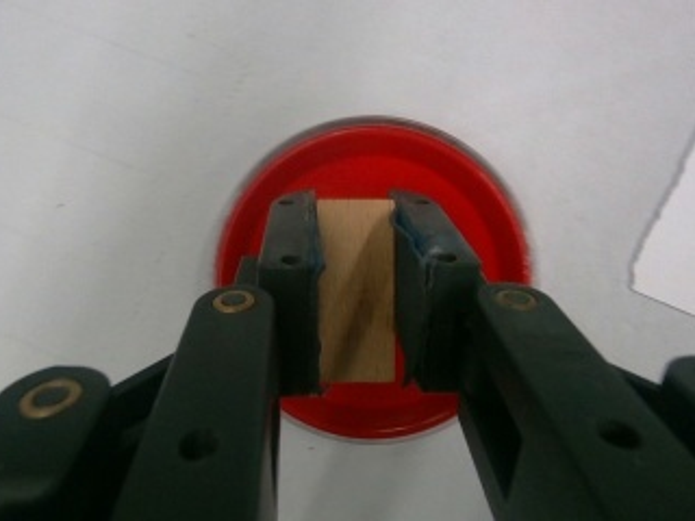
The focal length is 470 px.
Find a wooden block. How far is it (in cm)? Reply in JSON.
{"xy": [357, 291], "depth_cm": 8.7}
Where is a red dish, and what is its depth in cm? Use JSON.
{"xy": [365, 172], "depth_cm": 11.3}
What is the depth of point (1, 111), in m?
0.133
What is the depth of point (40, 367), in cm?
13.6
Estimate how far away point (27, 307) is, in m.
0.136
